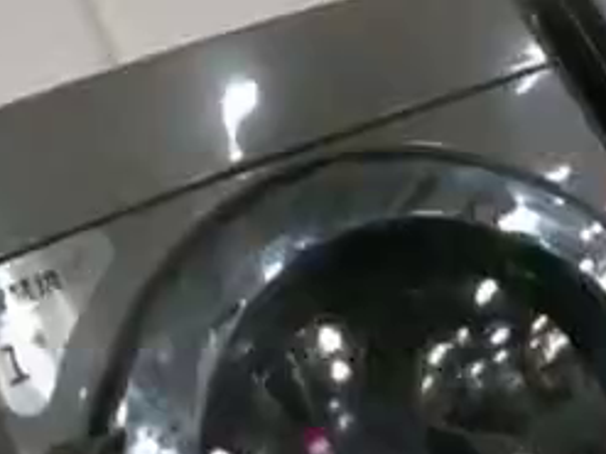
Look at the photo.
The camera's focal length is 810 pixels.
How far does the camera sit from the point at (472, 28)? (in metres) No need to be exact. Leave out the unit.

0.82

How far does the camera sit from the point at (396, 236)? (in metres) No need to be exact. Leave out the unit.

0.68

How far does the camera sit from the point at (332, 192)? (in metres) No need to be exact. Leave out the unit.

0.67

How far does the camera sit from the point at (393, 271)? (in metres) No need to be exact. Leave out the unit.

0.69

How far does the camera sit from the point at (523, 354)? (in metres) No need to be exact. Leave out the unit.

0.71

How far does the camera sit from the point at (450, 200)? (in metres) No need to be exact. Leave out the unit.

0.69

